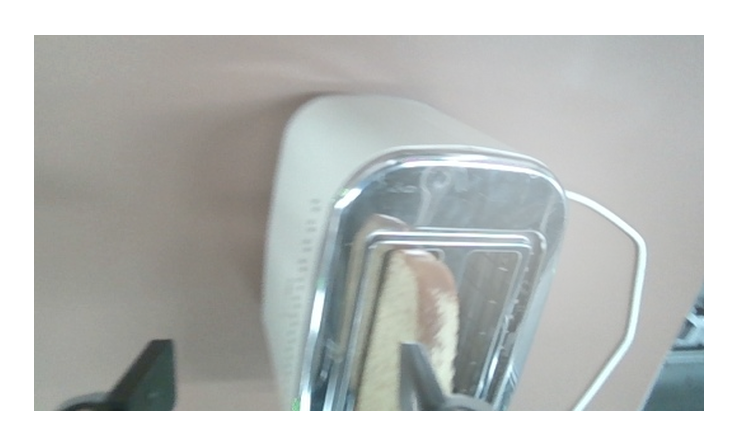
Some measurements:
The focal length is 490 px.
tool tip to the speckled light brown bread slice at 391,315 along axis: 3.9 inches
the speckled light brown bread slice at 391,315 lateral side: right
